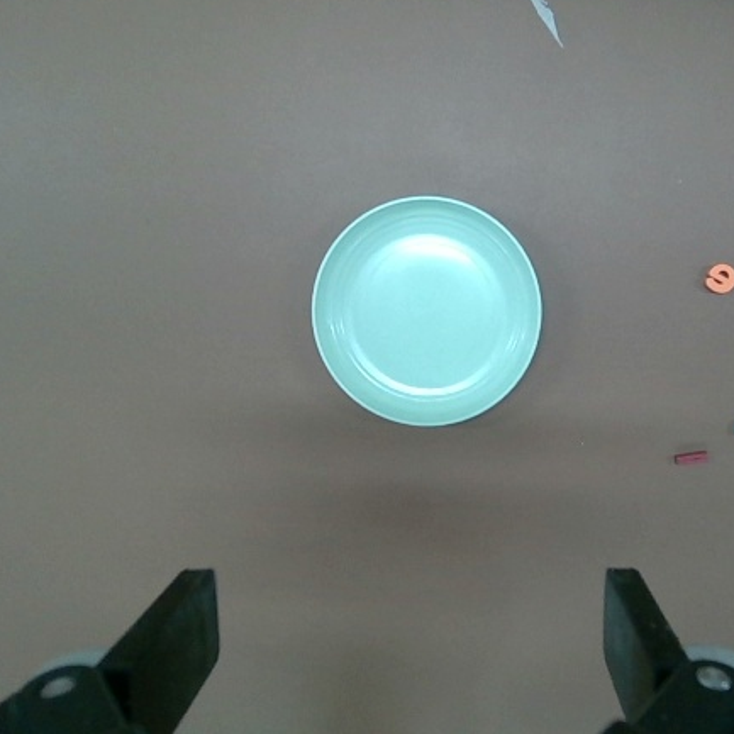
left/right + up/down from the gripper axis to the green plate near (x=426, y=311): 0.6 inches to the left / 1.8 inches up.
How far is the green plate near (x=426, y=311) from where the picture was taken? 22.9 inches.
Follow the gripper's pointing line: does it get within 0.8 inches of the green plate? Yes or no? No.
